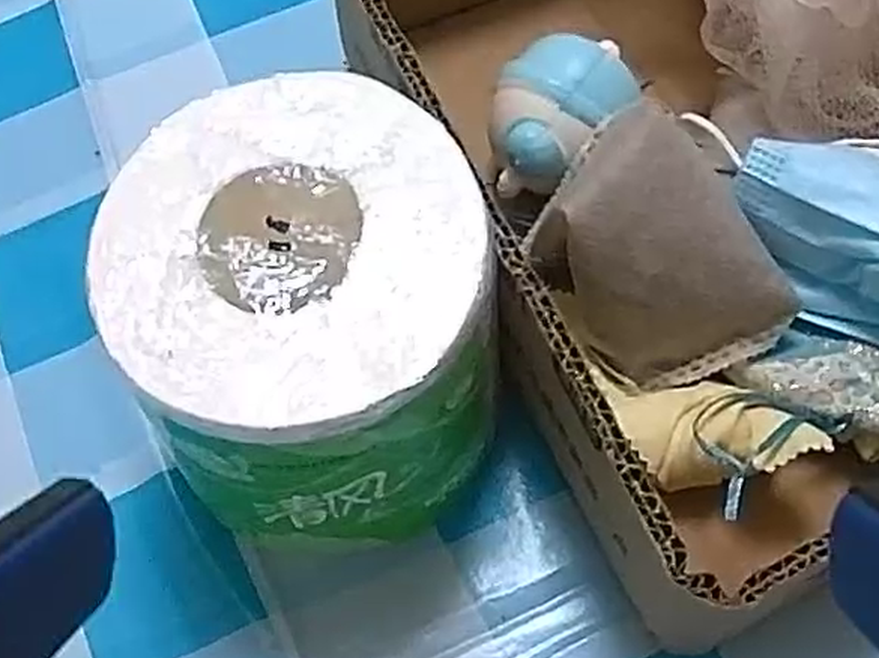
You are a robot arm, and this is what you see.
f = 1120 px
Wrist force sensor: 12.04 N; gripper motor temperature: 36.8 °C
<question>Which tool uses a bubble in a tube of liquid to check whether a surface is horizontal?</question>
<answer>A spirit level</answer>
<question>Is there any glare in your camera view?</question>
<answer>Yes, light reflects off the shiny plastic wrapping and the glossy table covering.</answer>
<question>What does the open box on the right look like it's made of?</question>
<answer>Corrugated cardboard</answer>
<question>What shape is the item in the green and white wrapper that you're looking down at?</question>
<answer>It's a cylinder with a round, flat top.</answer>
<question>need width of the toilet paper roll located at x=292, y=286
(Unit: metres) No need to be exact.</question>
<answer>0.09 meters</answer>
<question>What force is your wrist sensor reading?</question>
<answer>My wrist sensor is reading 12.04 N.</answer>
